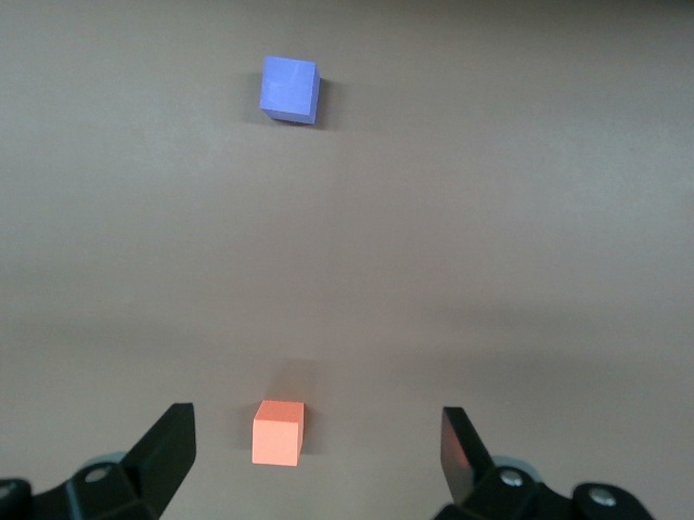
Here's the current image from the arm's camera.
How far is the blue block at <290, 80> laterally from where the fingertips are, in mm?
left 56

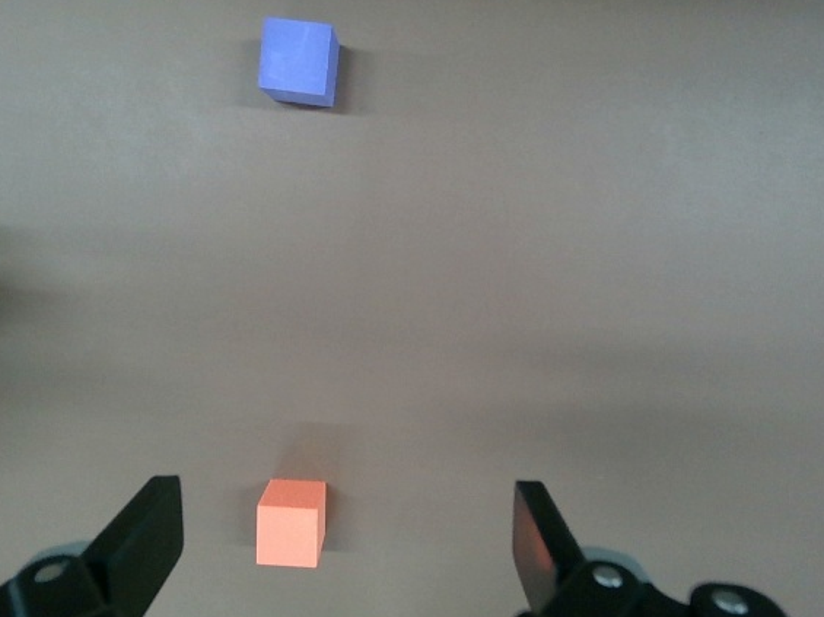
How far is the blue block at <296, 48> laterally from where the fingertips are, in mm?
left 67

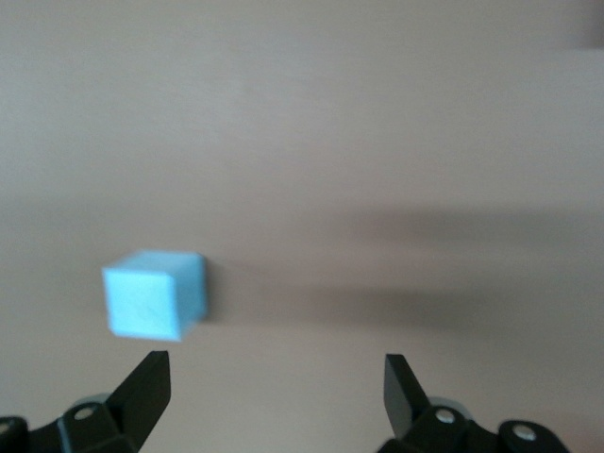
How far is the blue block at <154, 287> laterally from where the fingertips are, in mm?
left 111

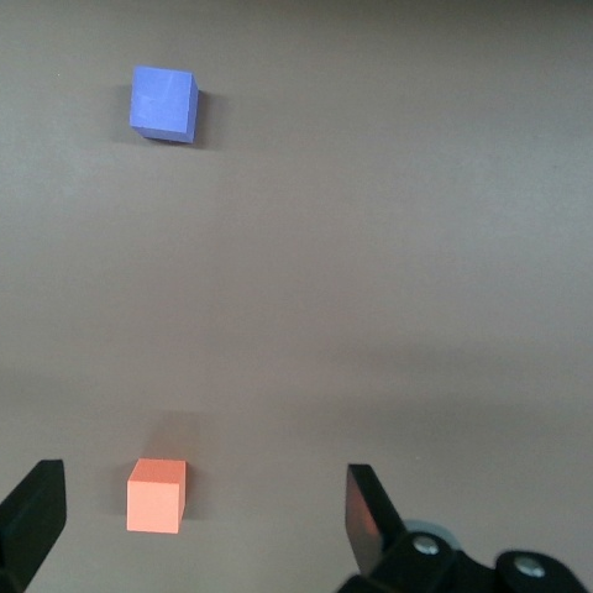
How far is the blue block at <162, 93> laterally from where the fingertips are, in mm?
left 67

